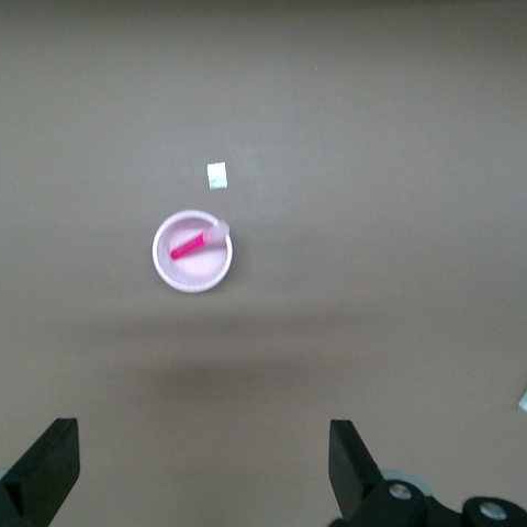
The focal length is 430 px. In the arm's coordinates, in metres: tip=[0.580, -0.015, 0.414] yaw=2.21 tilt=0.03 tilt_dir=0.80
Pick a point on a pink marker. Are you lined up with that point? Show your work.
Pink marker: pixel (187, 245)
Spot straight below the gripper: (224, 278)
Offset right in the picture ≈ -0.045 m
Offset up in the picture ≈ 0.048 m
Picture right, in the arm's axes = (cos(yaw), sin(yaw)) = (cos(2.21), sin(2.21)) = (-0.597, 0.803)
Picture up, in the arm's axes = (-sin(yaw), cos(yaw)) = (-0.803, -0.597)
Move = offset right × picture right + offset up × picture up = -0.045 × (-0.597, 0.803) + 0.048 × (-0.803, -0.597) = (-0.012, -0.065) m
Goal = tip + move = (0.580, -0.015) + (-0.012, -0.065) = (0.568, -0.080) m
Length of the move = √((-0.012)² + (-0.065)²) = 0.066 m
Lined up (within 0.02 m)? 0.066 ≥ 0.02, so no
